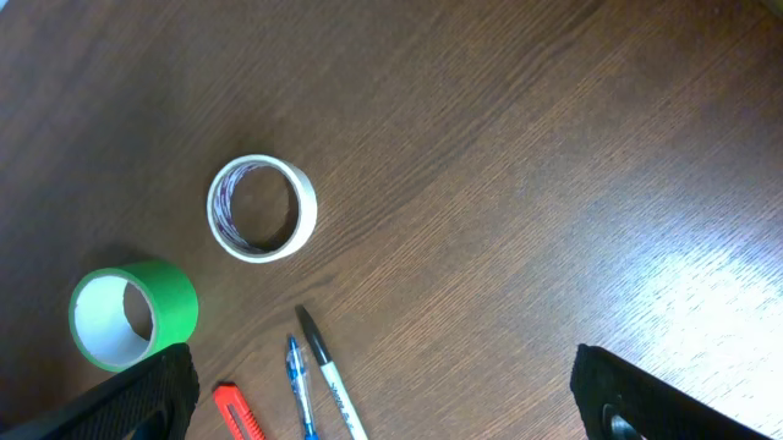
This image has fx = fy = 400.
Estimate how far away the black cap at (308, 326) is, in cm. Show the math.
Actual size ≈ 5.6 cm
Edges: (298, 305), (326, 363)
Apparent size = √((326 - 298)² + (363 - 305)²) = 64 px
Distance = focal length × actual size / apparent size = 400 × 5.6 / 64 = 35.0 cm
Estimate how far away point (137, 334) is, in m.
0.38
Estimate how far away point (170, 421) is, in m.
0.08
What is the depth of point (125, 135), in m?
0.38
